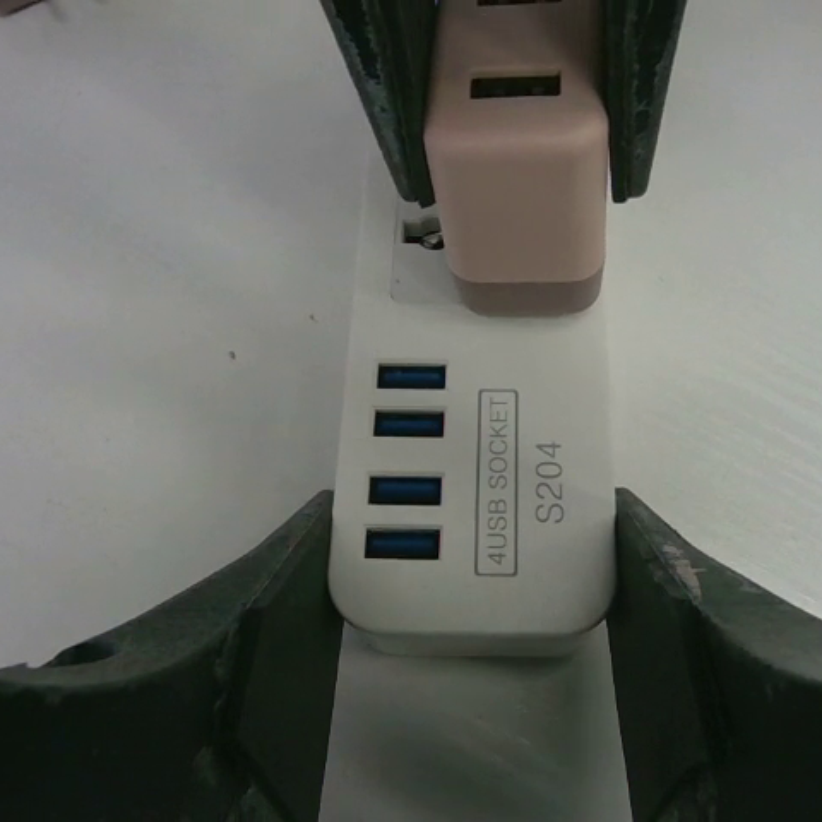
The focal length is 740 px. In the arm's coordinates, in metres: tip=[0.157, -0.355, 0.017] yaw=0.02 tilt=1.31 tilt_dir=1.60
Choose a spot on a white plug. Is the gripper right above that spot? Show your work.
White plug: at (473, 565)
Spot straight below the gripper: (477, 505)
Error right in the picture ≈ 0.001 m
Error up in the picture ≈ -0.017 m
Picture right, in the arm's axes = (cos(yaw), sin(yaw)) = (cos(0.02), sin(0.02)) = (1.000, 0.020)
Picture up, in the arm's axes = (-sin(yaw), cos(yaw)) = (-0.020, 1.000)
Move = error right × picture right + error up × picture up = 0.001 × (1.000, 0.020) + (-0.017) × (-0.020, 1.000) = (0.001, -0.017) m
New position = tip + move = (0.157, -0.355) + (0.001, -0.017) = (0.158, -0.372) m
Distance to move = √(0.001² + (-0.017)²) = 0.017 m
Lined up (within 0.02 m)? 0.017 < 0.02, so yes
